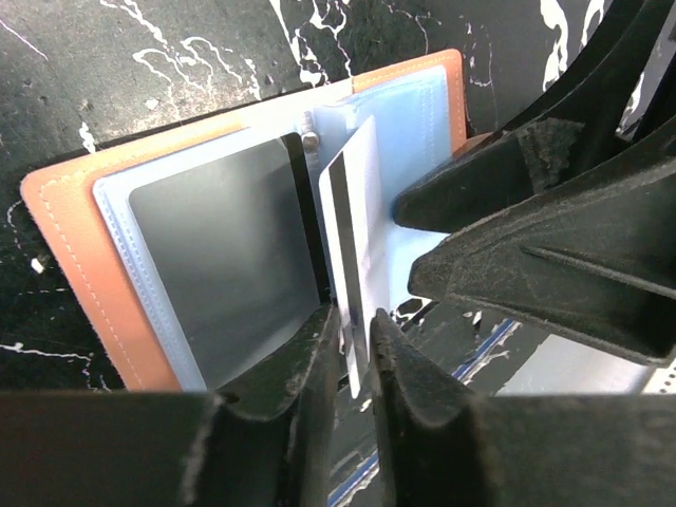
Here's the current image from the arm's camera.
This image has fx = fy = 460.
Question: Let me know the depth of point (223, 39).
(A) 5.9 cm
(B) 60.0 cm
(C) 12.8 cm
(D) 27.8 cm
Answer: C

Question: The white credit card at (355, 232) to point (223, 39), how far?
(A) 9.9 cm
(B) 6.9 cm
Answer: B

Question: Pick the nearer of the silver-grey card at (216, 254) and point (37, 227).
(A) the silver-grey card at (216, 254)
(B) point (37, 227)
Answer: B

